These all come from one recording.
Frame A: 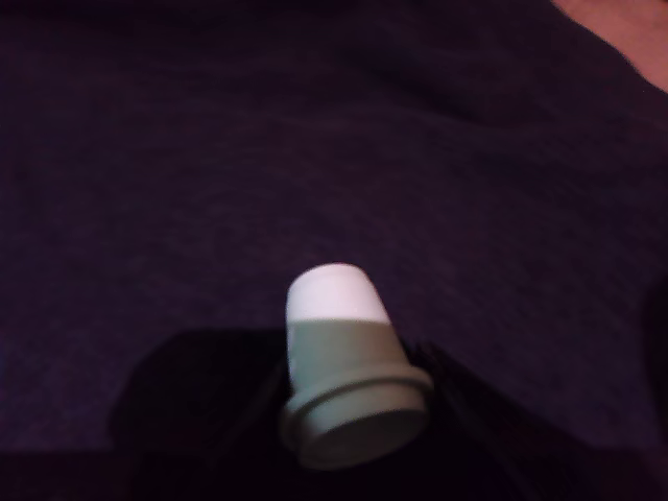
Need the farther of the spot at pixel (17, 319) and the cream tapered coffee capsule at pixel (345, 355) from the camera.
spot at pixel (17, 319)
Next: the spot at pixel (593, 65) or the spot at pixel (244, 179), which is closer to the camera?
spot at pixel (244, 179)
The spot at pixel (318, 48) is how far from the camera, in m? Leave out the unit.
0.191
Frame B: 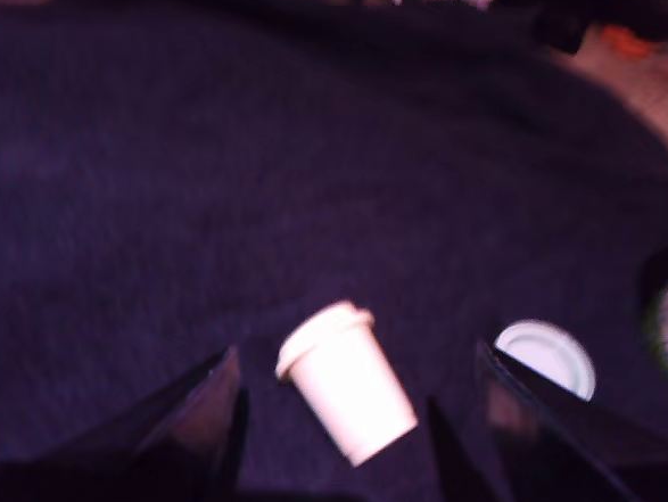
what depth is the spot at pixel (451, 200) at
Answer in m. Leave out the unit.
0.261
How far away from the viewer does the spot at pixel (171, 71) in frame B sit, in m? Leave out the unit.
0.295
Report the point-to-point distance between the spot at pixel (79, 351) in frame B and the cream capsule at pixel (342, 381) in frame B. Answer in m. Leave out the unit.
0.090
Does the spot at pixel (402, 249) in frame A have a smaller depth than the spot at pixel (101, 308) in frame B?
yep
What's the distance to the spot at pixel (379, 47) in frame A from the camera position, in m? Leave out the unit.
0.188
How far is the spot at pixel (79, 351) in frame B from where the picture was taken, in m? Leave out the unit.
0.174
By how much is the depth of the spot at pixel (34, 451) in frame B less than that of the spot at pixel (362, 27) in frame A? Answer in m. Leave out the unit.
0.039
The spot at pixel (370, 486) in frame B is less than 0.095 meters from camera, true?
nope
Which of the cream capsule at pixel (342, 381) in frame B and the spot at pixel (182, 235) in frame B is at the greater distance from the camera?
spot at pixel (182, 235) in frame B
